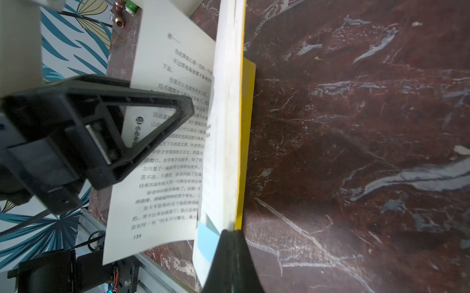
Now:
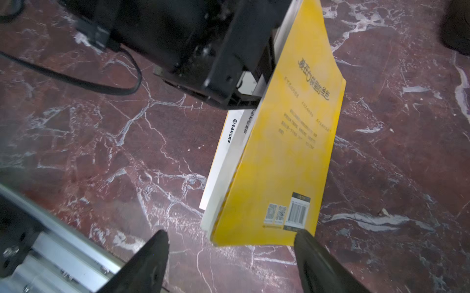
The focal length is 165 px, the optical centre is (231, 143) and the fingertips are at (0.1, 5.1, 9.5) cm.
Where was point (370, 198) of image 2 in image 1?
[421, 139]
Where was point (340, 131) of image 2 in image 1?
[333, 75]
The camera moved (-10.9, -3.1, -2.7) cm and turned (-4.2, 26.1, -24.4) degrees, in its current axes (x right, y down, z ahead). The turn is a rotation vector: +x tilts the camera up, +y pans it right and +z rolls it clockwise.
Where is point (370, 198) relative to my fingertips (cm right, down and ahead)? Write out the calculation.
Match in image 1: (421, 139)
Lens distortion: small
Corrected for the turn = (421, 139) rotated by (4.2, -26.1, 24.4) degrees = (294, 173)
Disparity in x = 294 − 370 = -76 px
Pixels from centre = 294 − 231 = 63 px
Depth = (focal length × move right − pixels from centre × move ahead) ÷ disparity = (165 × (-10.9) − 63 × (-2.7)) ÷ (-76) = (-1798.5 − (-170.1)) ÷ (-76) = -1628.4 ÷ (-76) = 21.4 cm
Right of the camera ≈ 18.2 cm
Down from the camera ≈ 6.6 cm
Offset = (right, down, depth) − fingertips = (18.2, 6.6, 21.4) − (0.1, 5.1, 9.5) = (18.1, 1.5, 11.9) cm
Between the fingers? no
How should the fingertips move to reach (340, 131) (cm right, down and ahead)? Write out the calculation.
Match in image 1: (333, 75)
Lens distortion: small
Corrected for the turn = (333, 75) rotated by (4.2, -26.1, 24.4) degrees = (268, 101)
Disparity in x = 268 − 340 = -72 px
Pixels from centre = 268 − 231 = 37 px
Depth = (focal length × move right − pixels from centre × move ahead) ÷ disparity = (165 × (-10.9) − 37 × (-2.7)) ÷ (-72) = (-1798.5 − (-99.9)) ÷ (-72) = -1698.6 ÷ (-72) = 23.6 cm
Right of the camera = (x − centre x) × depth ÷ focal length = (340 − 231) × 23.6 ÷ 165 = 15.6 cm
Down from the camera = (y − centre y) × depth ÷ focal length = (131 − 143) × 23.6 ÷ 165 = -1.7 cm
Offset = (right, down, depth) − fingertips = (15.6, -1.7, 23.6) − (0.1, 5.1, 9.5) = (15.5, -6.8, 14.1) cm
Between the fingers? no
